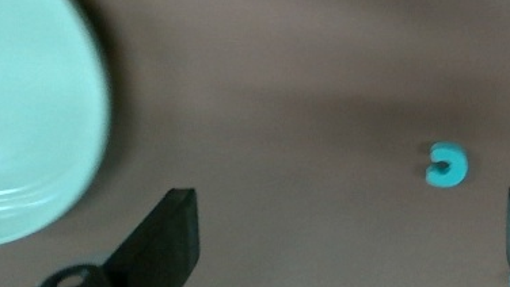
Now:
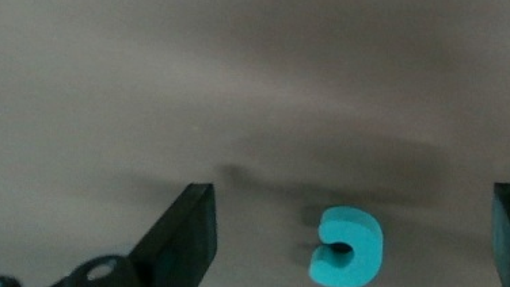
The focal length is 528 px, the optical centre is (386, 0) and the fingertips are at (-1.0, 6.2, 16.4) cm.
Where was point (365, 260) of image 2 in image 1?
[457, 168]
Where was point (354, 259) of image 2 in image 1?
[451, 169]
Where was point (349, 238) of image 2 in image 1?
[446, 158]
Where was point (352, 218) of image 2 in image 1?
[447, 147]
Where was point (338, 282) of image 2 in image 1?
[443, 183]
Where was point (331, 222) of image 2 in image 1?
[436, 150]
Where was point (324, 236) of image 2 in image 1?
[433, 158]
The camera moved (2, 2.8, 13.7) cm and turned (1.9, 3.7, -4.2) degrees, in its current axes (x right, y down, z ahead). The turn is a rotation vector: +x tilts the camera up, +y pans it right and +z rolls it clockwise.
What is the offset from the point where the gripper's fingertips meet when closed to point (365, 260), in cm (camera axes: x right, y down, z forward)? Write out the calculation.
Match in image 1: (457, 168)
Lens distortion: small
With the camera's turn undone = (457, 168) rotated by (-1.9, -3.7, 4.2) degrees = (410, 190)
Disparity in y = 190 - 260 = -70 px
Pixels from centre = 190 - 0 = 190 px
Depth = (focal length * move down - pixels from centre * move ahead) / disparity = (528 * 2.8 - 190 * 13.7) / (-70) = (1478.4 - 2603) / (-70) = -1124.6 / (-70) = 16.1 cm
Right of the camera = (x - centre x) * depth / focal length = (365 - 386) * 16.1 / 528 = -0.6 cm
Down from the camera = (y - centre y) * depth / focal length = (260 - 0) * 16.1 / 528 = 7.9 cm
Offset = (right, down, depth) - fingertips = (-0.6, 7.9, 16.1) - (-1.0, 6.2, 16.4) = (0.4, 1.7, -0.3) cm
Would the fingertips close on that exact spot? maybe
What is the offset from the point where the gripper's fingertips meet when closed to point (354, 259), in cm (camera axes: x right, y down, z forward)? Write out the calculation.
Match in image 1: (451, 169)
Lens distortion: small
With the camera's turn undone = (451, 169) rotated by (-1.9, -3.7, 4.2) degrees = (404, 191)
Disparity in y = 191 - 259 = -68 px
Pixels from centre = 191 - 0 = 191 px
Depth = (focal length * move down - pixels from centre * move ahead) / disparity = (528 * 2.8 - 191 * 13.7) / (-68) = (1478.4 - 2616.7) / (-68) = -1138.3 / (-68) = 16.7 cm
Right of the camera = (x - centre x) * depth / focal length = (354 - 386) * 16.7 / 528 = -1.0 cm
Down from the camera = (y - centre y) * depth / focal length = (259 - 0) * 16.7 / 528 = 8.2 cm
Offset = (right, down, depth) - fingertips = (-1.0, 8.2, 16.7) - (-1.0, 6.2, 16.4) = (0.0, 2.0, 0.3) cm
Would the fingertips close on that exact spot? no
